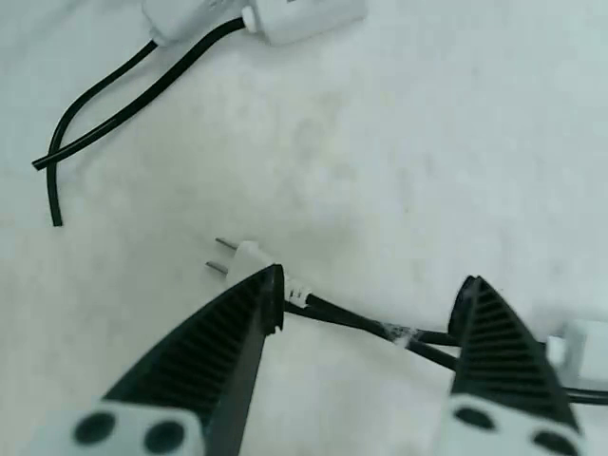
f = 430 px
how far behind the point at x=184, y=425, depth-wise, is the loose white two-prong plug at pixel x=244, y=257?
Looks like 13.9 centimeters.

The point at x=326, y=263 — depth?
About 20.1 centimeters from the camera.

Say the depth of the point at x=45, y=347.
That's 25.1 centimeters.

